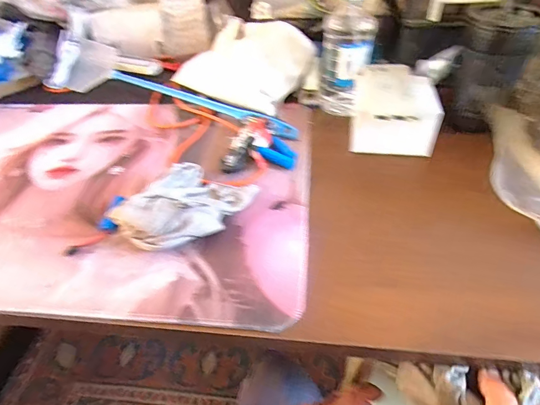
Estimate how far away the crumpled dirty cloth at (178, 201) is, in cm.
39.8
